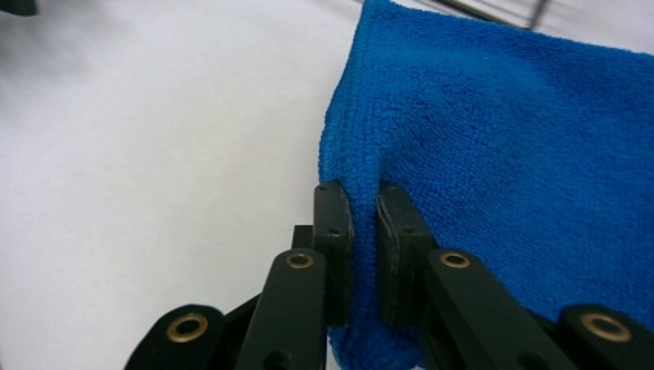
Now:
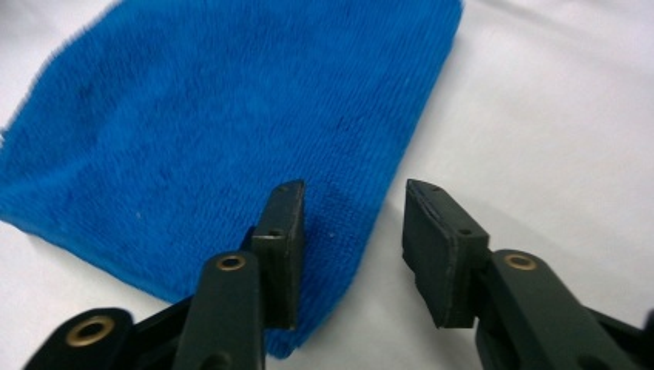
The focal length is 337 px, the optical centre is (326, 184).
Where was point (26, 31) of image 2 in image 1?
[64, 71]
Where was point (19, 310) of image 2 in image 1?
[69, 302]
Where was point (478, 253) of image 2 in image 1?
on the gripper
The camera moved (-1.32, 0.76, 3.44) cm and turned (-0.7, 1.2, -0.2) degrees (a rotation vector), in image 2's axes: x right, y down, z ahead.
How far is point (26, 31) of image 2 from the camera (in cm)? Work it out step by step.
Match in image 1: (64, 71)
Lens distortion: small
Without the rotation = (64, 71) rotated by (0.7, -1.2, 0.2) degrees = (52, 64)
Disparity in y = 64 - 31 = 33 px
Pixels from centre = 64 - 184 = -120 px
Depth = (focal length * move down - pixels from centre * move ahead) / disparity = (337 * 0.76 - (-120) * 3.44) / 33 = (256.12 - (-412.8)) / 33 = 668.92 / 33 = 20.3 cm
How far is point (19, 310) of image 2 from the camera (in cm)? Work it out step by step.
Match in image 1: (69, 302)
Lens distortion: small
Without the rotation = (69, 302) rotated by (0.7, -1.2, 0.2) degrees = (58, 298)
Disparity in x = 58 - 19 = 39 px
Pixels from centre = 58 - 326 = -268 px
Depth = (focal length * move right - pixels from centre * move ahead) / disparity = (337 * (-1.32) - (-268) * 3.44) / 39 = (-444.84 - (-921.92)) / 39 = 477.08 / 39 = 12.2 cm
